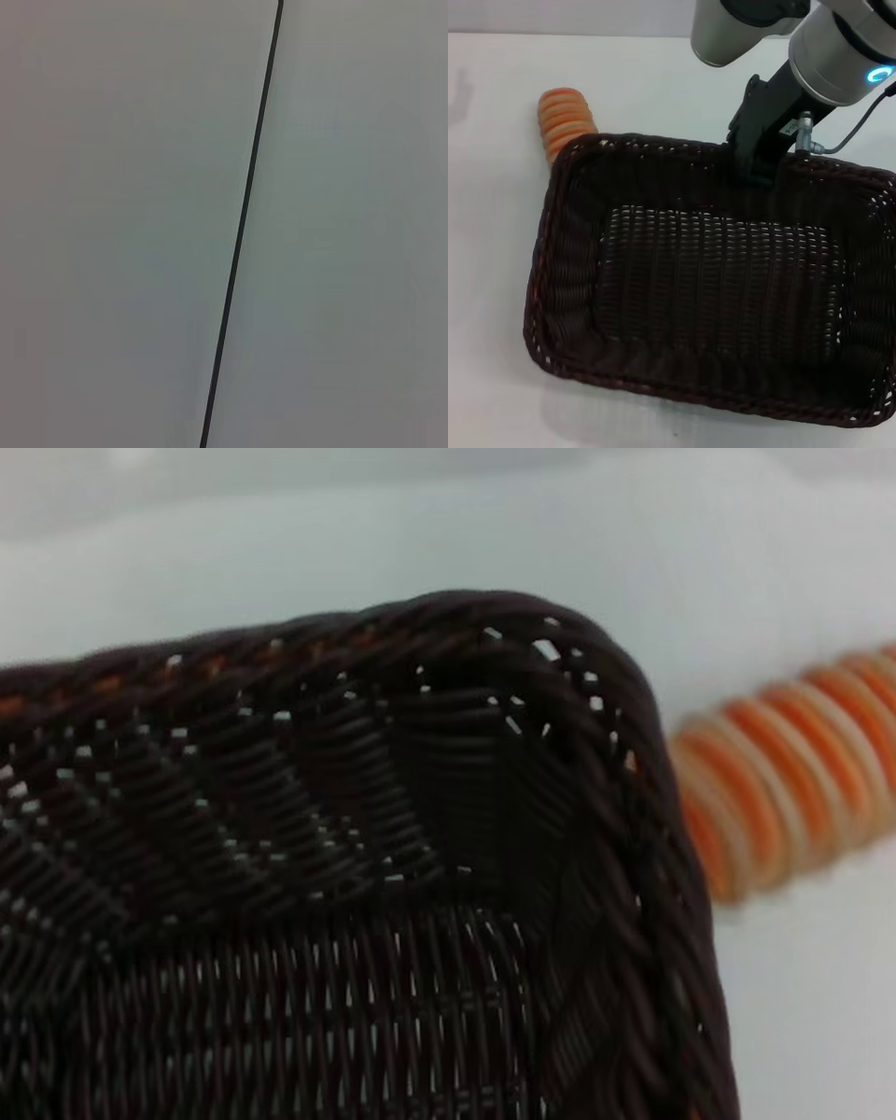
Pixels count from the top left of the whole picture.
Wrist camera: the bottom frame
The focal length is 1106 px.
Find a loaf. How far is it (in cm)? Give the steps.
Position in the image: (799, 793)
Opposite edges: (802, 670), (871, 844)
Size in the image = sqrt((871 - 802)**2 + (844 - 670)**2) = 187 px
True size ~ 6.5 cm
Distance = focal length * true size / size in the image = 1106 * 6.5 / 187 = 38.4 cm
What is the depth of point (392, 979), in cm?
38.2
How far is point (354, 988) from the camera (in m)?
0.382
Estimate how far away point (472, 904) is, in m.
0.386
